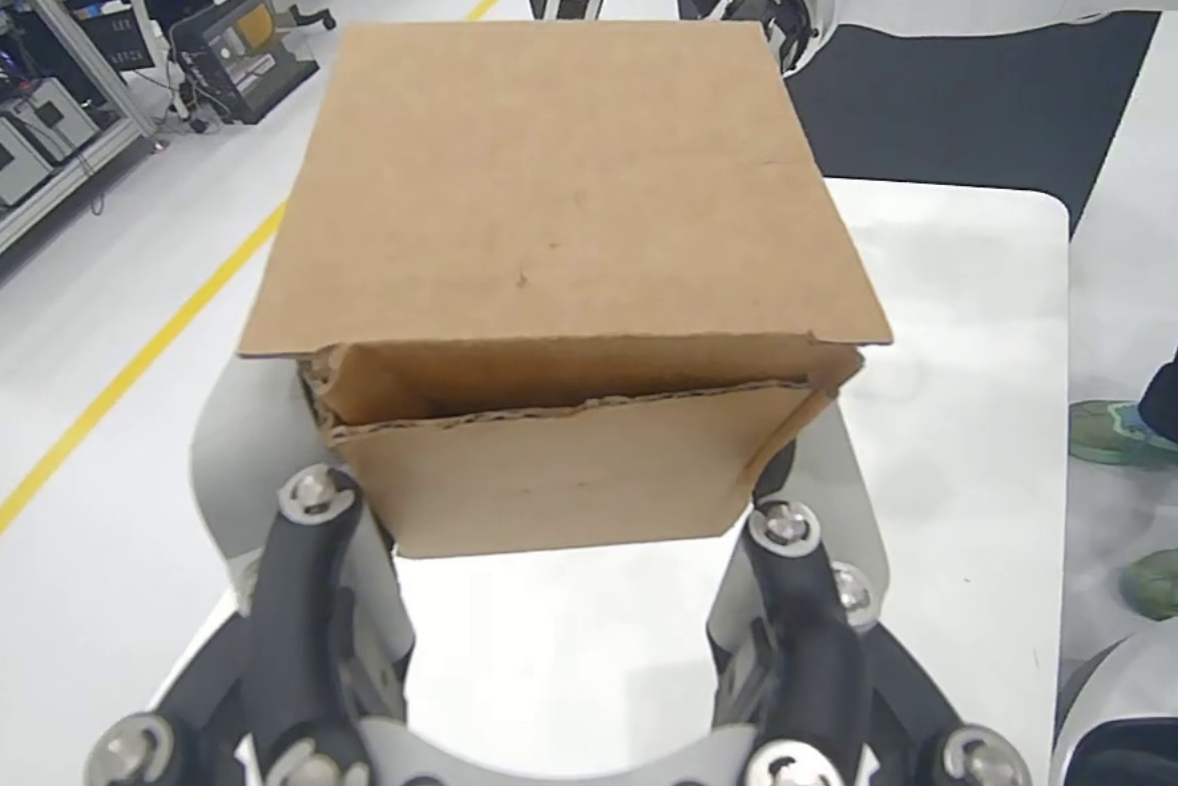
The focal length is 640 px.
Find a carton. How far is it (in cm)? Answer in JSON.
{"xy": [552, 190], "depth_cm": 9.4}
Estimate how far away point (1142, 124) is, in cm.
149.2
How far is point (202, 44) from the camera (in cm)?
259.3
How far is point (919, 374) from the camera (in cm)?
49.9
